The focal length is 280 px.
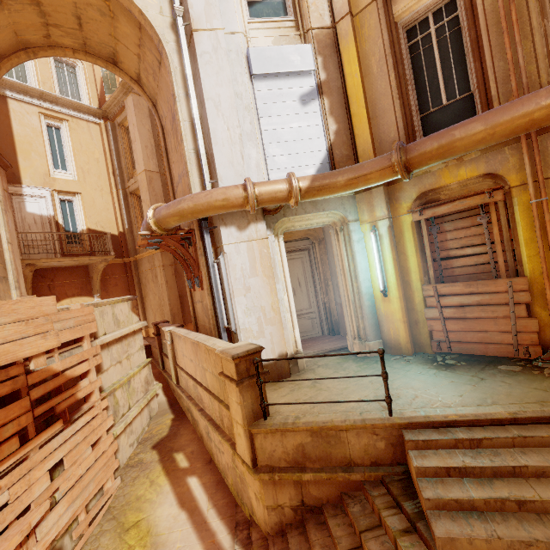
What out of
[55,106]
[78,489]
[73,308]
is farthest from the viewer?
[55,106]

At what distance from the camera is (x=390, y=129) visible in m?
6.18

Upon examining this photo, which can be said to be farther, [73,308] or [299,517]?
[73,308]

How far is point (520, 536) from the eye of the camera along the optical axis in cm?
263

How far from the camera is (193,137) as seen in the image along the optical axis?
21.0 feet

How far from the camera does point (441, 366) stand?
538 cm

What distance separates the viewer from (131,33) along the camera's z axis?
22.3 ft

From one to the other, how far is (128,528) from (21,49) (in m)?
11.3

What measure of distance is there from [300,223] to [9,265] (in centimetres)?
705

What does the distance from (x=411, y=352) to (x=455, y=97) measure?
550 centimetres

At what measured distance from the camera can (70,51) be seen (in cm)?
752

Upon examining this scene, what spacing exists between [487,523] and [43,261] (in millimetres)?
14730

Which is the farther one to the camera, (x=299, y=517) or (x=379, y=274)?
(x=379, y=274)

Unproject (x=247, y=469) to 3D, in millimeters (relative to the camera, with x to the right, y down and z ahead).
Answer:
(-452, 3149, 4449)

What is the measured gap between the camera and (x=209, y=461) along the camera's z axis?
6629 mm

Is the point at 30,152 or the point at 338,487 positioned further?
the point at 30,152

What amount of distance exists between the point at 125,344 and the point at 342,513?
6.81 metres

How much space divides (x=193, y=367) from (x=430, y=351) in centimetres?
564

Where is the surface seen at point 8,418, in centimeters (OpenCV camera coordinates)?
(-385, 206, 397)

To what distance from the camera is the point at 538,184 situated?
4.67 metres

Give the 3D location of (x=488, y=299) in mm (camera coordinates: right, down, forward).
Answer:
(4098, 470, 5277)

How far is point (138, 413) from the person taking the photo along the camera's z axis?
26.0 ft

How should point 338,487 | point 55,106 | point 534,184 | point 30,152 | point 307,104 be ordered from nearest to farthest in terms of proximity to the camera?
point 338,487 → point 534,184 → point 307,104 → point 30,152 → point 55,106
